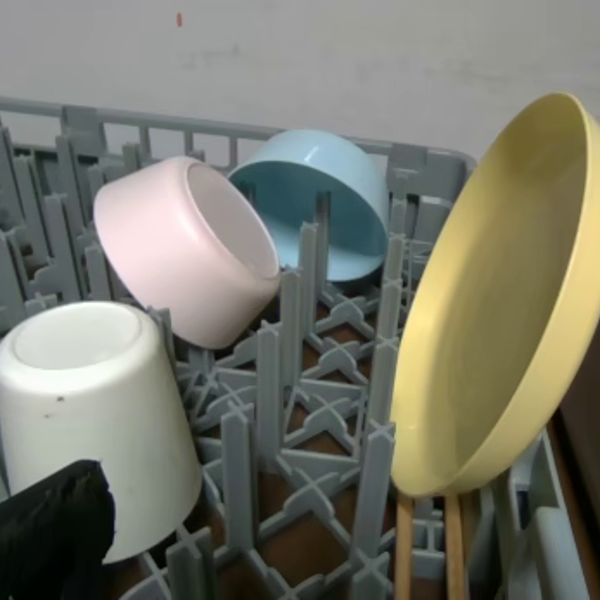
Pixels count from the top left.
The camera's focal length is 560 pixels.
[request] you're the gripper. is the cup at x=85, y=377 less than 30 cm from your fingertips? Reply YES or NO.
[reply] YES
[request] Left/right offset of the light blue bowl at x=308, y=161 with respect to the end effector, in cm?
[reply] left 3.4
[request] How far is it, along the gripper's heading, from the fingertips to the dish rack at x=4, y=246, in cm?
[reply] 21.0
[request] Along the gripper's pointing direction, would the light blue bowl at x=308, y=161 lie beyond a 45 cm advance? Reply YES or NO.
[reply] NO
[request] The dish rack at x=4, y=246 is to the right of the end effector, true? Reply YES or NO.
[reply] NO
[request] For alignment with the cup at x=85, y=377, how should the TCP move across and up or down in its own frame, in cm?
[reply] left 9.7, down 4.1
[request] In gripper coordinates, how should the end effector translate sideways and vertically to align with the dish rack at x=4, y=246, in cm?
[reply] left 19.6, down 4.0
